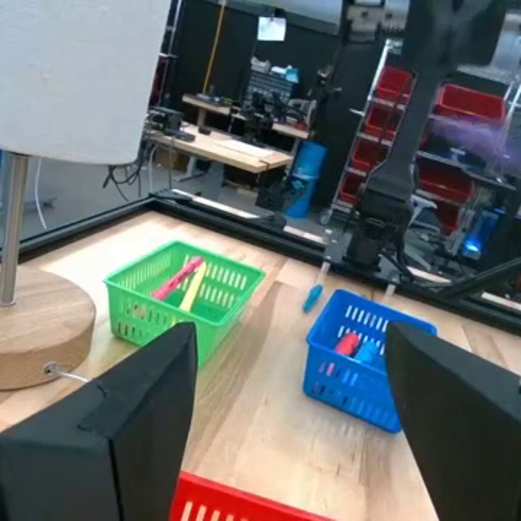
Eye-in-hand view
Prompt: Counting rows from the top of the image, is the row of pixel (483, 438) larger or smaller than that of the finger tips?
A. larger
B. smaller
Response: A

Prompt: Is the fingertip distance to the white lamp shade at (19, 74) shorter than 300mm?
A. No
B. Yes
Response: B

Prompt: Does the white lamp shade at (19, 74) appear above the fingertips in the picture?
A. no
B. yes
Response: B

